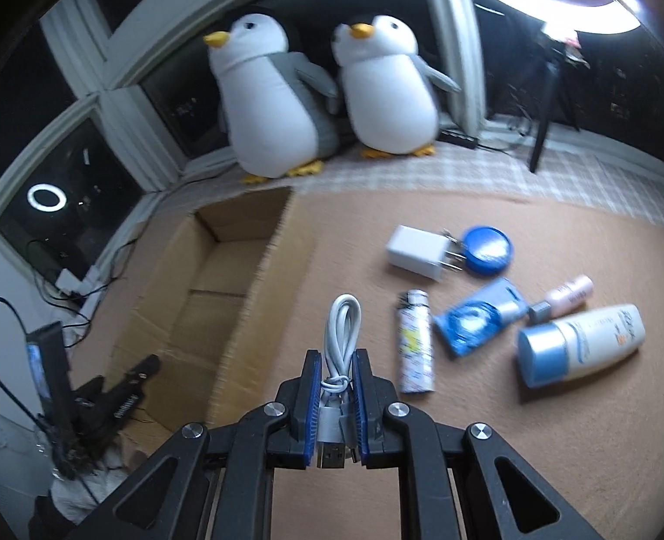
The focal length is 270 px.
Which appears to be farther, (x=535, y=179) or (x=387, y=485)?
(x=535, y=179)

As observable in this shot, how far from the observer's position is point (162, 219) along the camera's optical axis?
19.90 inches

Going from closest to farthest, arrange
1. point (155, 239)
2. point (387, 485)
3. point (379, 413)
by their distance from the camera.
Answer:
1. point (379, 413)
2. point (387, 485)
3. point (155, 239)

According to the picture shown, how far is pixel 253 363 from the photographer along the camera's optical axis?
0.184m

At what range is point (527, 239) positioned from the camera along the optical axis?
0.214m

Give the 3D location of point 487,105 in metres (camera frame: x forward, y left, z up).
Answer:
(0.320, -0.246, 0.270)

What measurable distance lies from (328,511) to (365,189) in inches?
13.25

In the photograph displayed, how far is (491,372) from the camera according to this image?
161 millimetres

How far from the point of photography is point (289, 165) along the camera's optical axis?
15.26 inches

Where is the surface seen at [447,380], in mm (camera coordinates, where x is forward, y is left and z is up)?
(169, -83, -79)

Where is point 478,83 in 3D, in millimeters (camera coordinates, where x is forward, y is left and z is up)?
(280, -210, 279)

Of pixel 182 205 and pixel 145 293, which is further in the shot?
pixel 182 205

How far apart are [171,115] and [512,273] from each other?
0.755 metres

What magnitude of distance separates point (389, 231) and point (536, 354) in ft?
0.602

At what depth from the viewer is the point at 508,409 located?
5.50 inches

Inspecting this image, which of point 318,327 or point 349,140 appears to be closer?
point 318,327

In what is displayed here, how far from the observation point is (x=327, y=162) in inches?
15.80

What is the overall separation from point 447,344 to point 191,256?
1.006 ft

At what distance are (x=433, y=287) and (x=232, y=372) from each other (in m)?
0.171

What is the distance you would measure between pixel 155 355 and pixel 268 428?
0.266 meters

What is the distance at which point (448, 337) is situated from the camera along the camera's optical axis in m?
0.180

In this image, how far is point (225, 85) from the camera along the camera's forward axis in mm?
309

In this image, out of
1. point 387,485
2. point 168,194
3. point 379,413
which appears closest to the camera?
point 379,413
